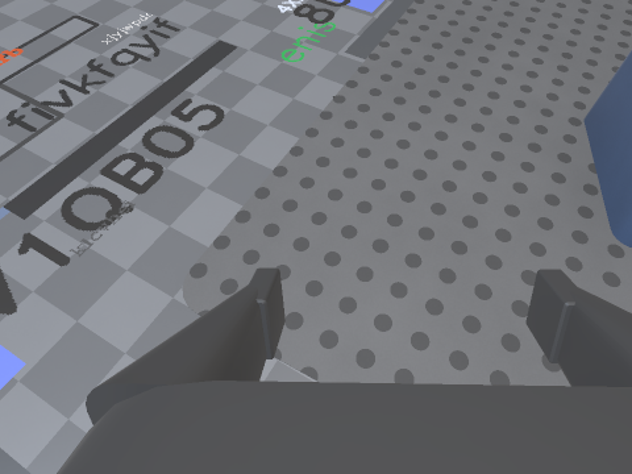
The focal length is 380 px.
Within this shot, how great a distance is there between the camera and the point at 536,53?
0.234 m

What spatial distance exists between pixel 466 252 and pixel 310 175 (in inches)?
3.26

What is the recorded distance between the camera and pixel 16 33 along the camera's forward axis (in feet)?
0.873

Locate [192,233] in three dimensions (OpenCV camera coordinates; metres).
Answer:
(-0.054, -0.002, 0.175)

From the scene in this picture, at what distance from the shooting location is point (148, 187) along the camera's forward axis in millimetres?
190

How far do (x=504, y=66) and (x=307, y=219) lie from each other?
0.166 metres

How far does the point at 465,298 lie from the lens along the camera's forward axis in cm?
14.9

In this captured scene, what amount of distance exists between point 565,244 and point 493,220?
0.033 meters

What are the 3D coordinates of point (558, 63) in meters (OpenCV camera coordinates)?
(0.155, -0.110, 0.227)

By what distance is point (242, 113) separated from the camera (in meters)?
0.216

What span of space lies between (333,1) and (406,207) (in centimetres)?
19.0

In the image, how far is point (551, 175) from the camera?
0.180 m

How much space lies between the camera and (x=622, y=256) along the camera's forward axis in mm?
155

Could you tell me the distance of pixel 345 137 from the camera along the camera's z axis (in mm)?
201

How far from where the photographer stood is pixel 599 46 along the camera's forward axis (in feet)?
0.771

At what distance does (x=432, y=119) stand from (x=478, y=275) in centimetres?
9.7

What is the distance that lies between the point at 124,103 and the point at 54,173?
5.5cm

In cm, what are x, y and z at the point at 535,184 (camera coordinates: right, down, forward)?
(10.9, -2.6, 17.8)
